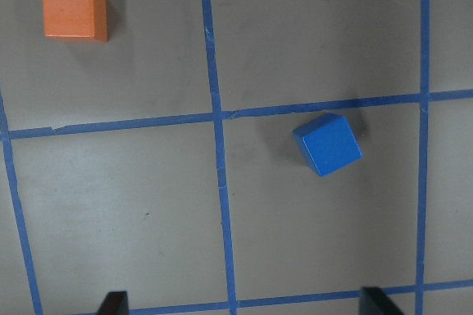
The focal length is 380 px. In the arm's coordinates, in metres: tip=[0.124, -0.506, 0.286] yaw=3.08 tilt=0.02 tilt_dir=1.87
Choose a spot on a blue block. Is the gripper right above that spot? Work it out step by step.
Blue block: pixel (327, 142)
Spot straight below the gripper: (222, 178)
Offset right in the image ≈ 0.107 m
Offset up in the image ≈ 0.044 m
Image right, in the arm's axes = (cos(yaw), sin(yaw)) = (cos(3.08), sin(3.08)) = (-0.998, 0.062)
Image up, in the arm's axes = (-sin(yaw), cos(yaw)) = (-0.062, -0.998)
Move = offset right × image right + offset up × image up = 0.107 × (-0.998, 0.062) + 0.044 × (-0.062, -0.998) = (-0.110, -0.037) m
Target = tip + move = (0.124, -0.506) + (-0.110, -0.037) = (0.014, -0.543) m
Distance to move = √((-0.110)² + (-0.037)²) = 0.116 m
Lined up (within 0.02 m)? 0.116 ≥ 0.02, so no
